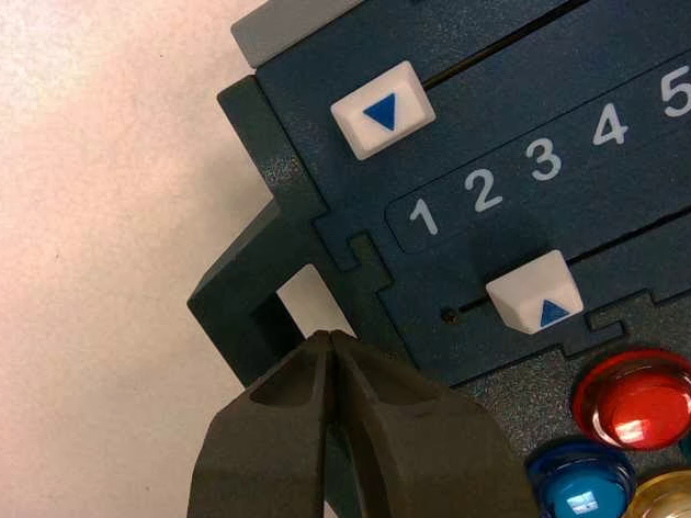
How wide do my fingers need to spread to hold the top switch at <383, 112>?
=> 1.8 centimeters.
Need depth of the top switch at <383, 112> from the camera.
=> 9.4 centimeters.
